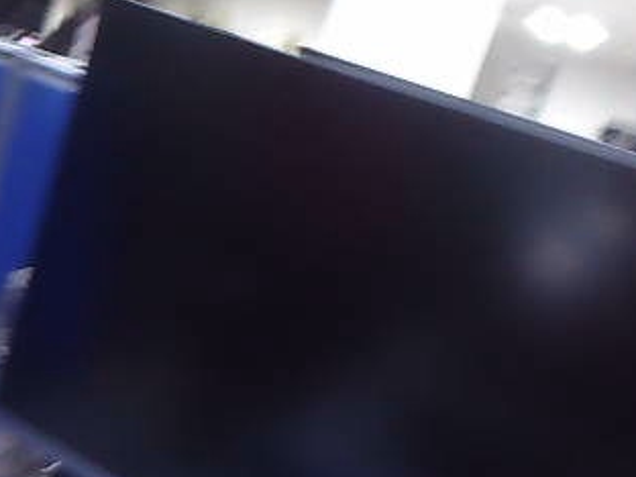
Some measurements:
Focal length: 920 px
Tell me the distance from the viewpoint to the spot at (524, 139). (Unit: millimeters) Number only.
579
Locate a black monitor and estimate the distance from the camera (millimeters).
(498, 429), 579 mm
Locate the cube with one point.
Not in this picture.
